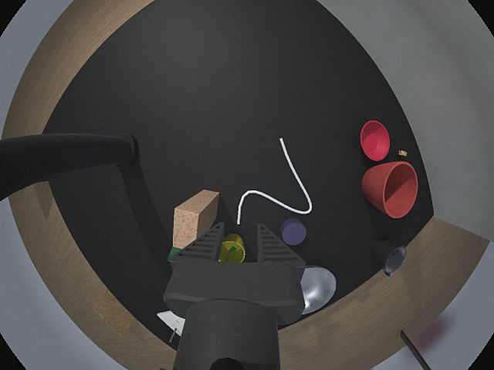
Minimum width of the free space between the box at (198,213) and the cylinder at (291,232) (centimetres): 15.0 cm
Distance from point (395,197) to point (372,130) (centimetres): 17.6 cm
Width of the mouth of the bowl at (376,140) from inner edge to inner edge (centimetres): 8.9 cm
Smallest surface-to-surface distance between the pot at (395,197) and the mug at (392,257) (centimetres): 9.9 cm
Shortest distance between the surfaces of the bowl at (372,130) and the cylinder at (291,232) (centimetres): 21.6 cm
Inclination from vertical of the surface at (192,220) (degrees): 90 degrees
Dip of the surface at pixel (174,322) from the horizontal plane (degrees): 1 degree
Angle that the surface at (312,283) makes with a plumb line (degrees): 87 degrees
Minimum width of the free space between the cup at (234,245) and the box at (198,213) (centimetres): 3.9 cm
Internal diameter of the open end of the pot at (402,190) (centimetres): 11.2 cm
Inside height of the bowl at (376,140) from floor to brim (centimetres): 2.4 cm
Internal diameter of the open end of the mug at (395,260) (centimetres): 7.4 cm
